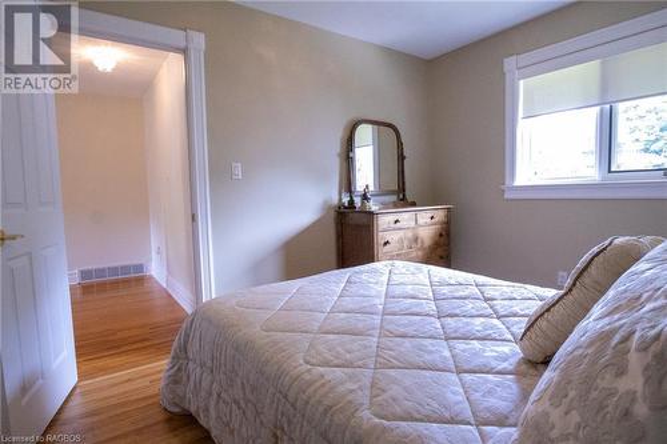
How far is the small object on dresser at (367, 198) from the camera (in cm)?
310.9
